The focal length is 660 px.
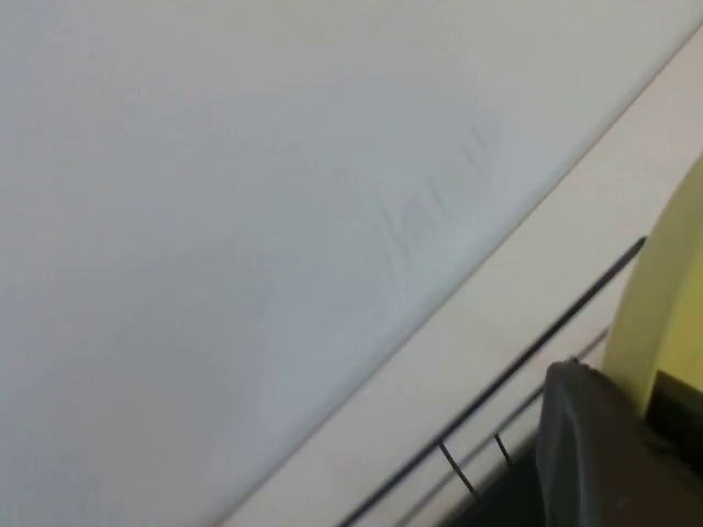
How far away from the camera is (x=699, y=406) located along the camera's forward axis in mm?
93

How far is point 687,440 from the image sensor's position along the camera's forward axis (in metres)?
0.085

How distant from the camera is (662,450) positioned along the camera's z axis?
3.24 inches

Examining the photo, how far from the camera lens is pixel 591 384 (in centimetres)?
10.1

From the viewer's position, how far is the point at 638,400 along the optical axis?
95 mm

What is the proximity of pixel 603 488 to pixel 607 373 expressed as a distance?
4.0cm

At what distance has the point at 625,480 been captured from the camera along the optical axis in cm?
7.3

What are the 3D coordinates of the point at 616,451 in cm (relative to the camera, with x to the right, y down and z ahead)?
(3.3, 2.2, 8.0)

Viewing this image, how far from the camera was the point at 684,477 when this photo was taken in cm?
7.6

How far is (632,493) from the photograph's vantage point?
0.069 m

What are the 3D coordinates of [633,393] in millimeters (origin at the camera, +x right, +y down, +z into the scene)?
(42, 18, 97)

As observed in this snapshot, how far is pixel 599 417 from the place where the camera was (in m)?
0.090

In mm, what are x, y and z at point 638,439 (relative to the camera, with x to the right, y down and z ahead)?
(37, 21, 84)
